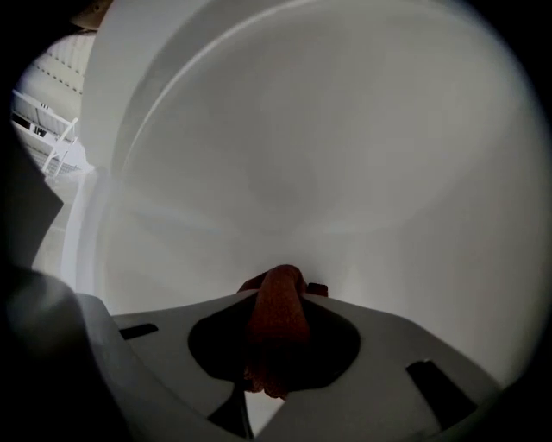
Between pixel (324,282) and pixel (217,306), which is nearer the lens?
pixel (217,306)
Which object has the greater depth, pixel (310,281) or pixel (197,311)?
pixel (310,281)
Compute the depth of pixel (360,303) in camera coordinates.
roughly 0.112 m
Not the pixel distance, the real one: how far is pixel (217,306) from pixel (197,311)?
roughly 0.012 m
